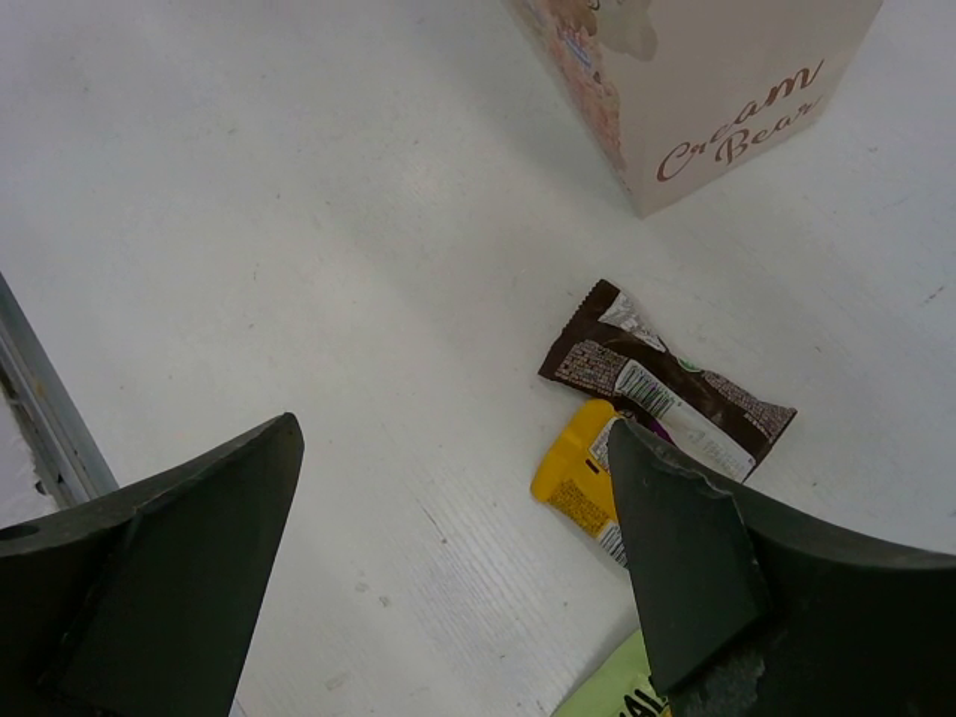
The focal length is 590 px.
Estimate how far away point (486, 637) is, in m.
0.310
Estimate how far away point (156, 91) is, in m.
0.430
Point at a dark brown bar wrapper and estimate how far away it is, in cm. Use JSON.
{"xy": [608, 354], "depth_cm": 29.8}
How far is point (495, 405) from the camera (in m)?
0.331
